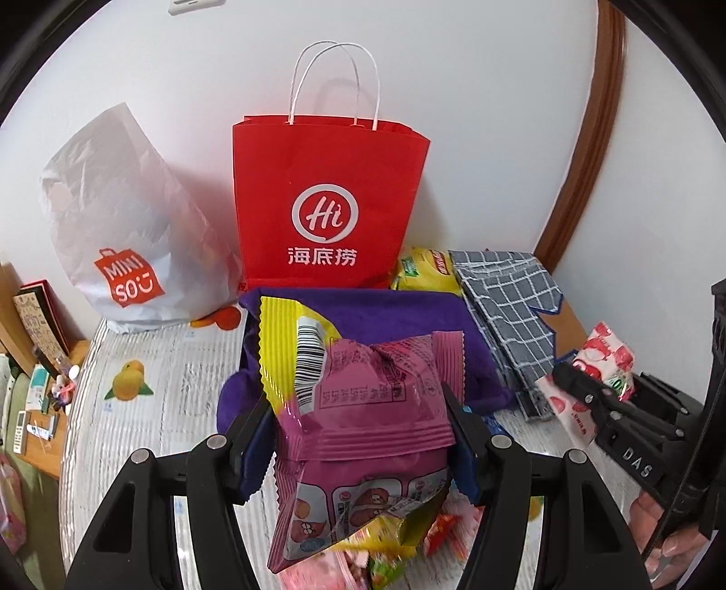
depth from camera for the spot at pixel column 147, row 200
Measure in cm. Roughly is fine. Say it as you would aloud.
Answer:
twenty-one centimetres
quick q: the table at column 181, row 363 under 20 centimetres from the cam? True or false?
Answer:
false
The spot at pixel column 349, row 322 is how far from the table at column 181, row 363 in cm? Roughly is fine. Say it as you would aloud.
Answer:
twenty-five centimetres
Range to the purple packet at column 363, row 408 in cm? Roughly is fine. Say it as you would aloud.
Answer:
eight centimetres
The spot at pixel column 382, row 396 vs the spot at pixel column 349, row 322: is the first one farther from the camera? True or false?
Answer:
false
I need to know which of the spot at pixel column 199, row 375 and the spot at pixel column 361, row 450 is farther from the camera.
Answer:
the spot at pixel column 199, row 375
